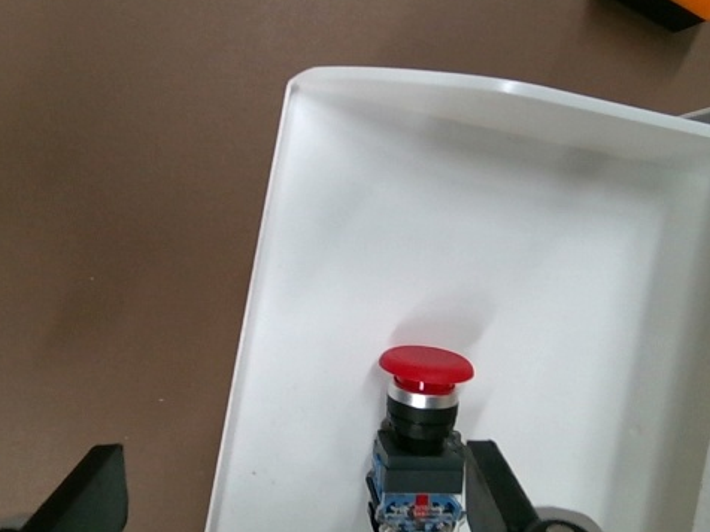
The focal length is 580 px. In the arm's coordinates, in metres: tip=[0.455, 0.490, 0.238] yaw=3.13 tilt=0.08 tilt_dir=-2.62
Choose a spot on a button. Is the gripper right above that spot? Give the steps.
Button: pixel (422, 455)
Spot straight below the gripper: (292, 365)
Gap right in the image ≈ 0.050 m
Gap up in the image ≈ -0.030 m
Image right, in the arm's axes = (cos(yaw), sin(yaw)) = (cos(3.13), sin(3.13)) = (-1.000, 0.012)
Image up, in the arm's axes = (-sin(yaw), cos(yaw)) = (-0.012, -1.000)
Move = gap right · image right + gap up · image up = 0.050 · (-1.000, 0.012) + (-0.030) · (-0.012, -1.000) = (-0.050, 0.031) m
Target = tip + move = (0.455, 0.490) + (-0.050, 0.031) = (0.405, 0.521) m
Distance to move = √((-0.050)² + 0.031²) = 0.059 m
Lined up (within 0.02 m)? 0.059 ≥ 0.02, so no
